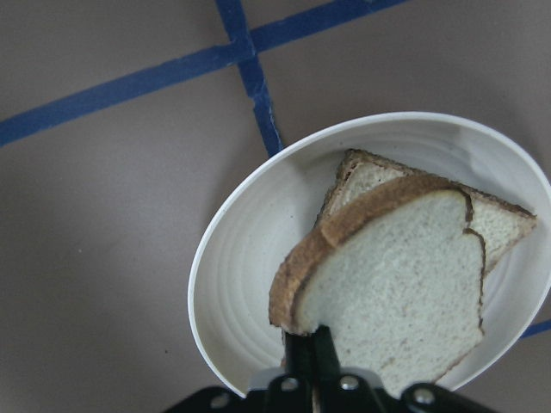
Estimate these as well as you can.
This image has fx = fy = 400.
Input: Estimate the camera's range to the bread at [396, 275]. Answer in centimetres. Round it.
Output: 17 cm.
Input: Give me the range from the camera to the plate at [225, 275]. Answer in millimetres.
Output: 214 mm.
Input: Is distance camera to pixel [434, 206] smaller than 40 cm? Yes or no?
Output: Yes.
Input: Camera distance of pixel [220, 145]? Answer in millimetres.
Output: 191 mm.
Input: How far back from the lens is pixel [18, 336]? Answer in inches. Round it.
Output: 9 in.
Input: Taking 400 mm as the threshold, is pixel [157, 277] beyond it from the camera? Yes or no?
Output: No.
